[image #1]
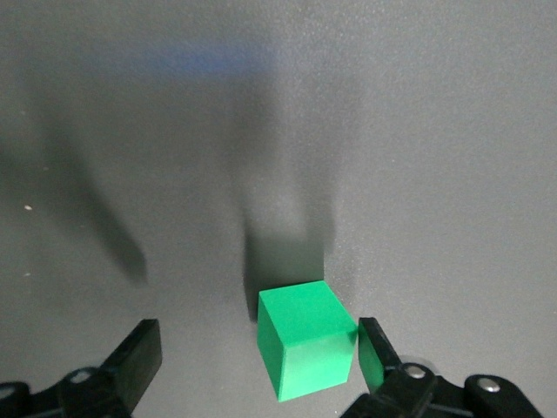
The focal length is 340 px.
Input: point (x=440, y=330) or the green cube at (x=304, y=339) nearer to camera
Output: It looks like the green cube at (x=304, y=339) is nearer.
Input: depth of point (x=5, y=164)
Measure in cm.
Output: Somewhere near 12.4 cm.
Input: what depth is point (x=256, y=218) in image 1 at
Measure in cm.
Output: Depth: 14.6 cm.
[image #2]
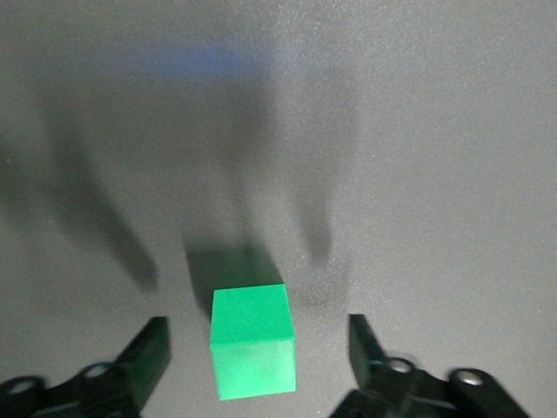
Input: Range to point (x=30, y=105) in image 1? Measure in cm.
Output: It's roughly 11.6 cm from the lens.
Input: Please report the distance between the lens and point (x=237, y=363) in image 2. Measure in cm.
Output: Roughly 13.5 cm from the viewpoint.
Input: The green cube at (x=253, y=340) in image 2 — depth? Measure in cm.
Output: 13.2 cm or so.
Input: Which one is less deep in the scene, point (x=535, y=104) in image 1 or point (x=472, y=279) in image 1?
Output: Point (x=535, y=104) in image 1 is nearer the lens.
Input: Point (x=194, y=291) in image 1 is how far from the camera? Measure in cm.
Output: Roughly 16.0 cm from the viewpoint.
